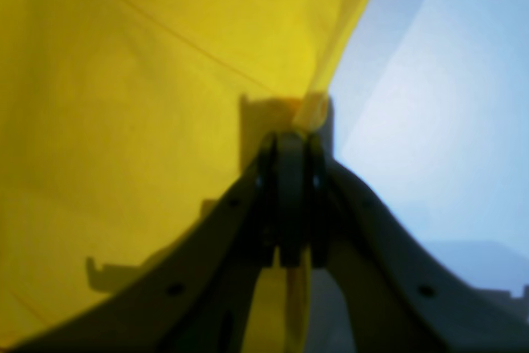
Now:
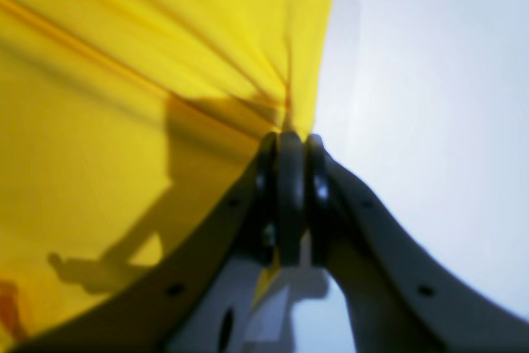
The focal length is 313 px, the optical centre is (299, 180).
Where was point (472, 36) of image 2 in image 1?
out of view
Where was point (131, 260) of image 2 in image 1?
hidden
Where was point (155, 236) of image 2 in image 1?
hidden
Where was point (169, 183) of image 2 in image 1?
hidden
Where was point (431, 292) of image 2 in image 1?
on the gripper
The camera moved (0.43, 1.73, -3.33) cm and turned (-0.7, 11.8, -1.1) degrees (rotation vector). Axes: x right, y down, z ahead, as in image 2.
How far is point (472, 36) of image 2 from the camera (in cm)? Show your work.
Match in image 1: out of view, so can't triangulate
Depth by eye ≈ 17.5 cm
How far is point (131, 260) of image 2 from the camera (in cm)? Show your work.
Match in image 1: hidden, so can't triangulate
Depth by eye ≈ 14.9 cm
